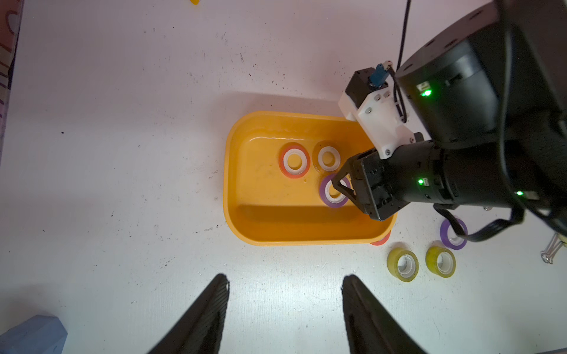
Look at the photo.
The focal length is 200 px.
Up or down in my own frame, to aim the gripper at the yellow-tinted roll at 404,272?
down
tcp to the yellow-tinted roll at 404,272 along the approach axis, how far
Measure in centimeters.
about 17.0 centimeters
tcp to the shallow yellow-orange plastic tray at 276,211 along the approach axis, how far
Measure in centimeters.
about 19.7 centimeters
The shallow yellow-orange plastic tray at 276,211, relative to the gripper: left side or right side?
left
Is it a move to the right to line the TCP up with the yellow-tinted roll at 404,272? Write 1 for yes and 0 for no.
1
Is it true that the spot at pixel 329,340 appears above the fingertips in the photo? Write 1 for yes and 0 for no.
0
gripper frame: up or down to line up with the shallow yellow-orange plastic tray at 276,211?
down
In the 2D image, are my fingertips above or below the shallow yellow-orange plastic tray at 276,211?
below
